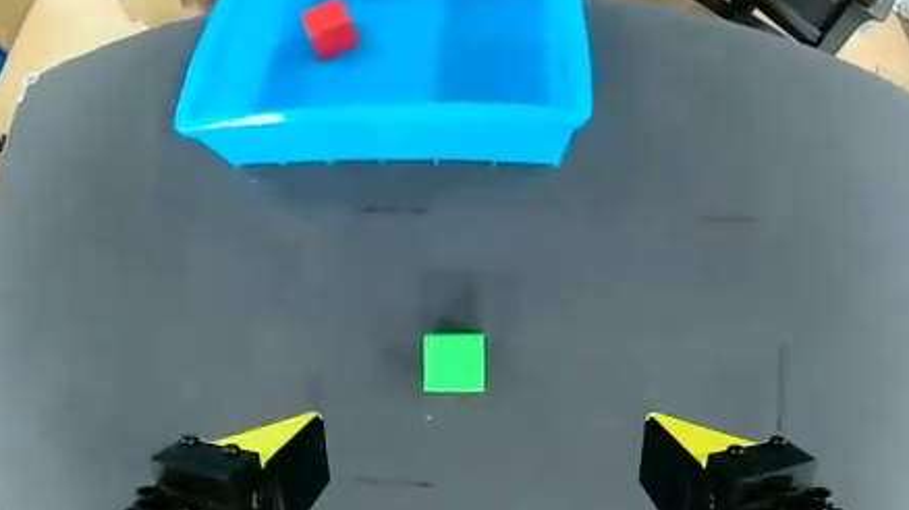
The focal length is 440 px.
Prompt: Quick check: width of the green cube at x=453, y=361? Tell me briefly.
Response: Close to 1.2 inches.

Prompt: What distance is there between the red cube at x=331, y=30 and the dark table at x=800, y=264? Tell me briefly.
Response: Roughly 14.0 inches.

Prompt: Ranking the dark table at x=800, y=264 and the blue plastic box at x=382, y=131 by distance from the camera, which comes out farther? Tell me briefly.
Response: That would be the dark table.

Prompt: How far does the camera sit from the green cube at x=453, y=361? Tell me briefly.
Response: It's roughly 8.3 inches from the lens.

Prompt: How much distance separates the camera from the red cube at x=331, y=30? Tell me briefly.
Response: Around 9.4 inches.

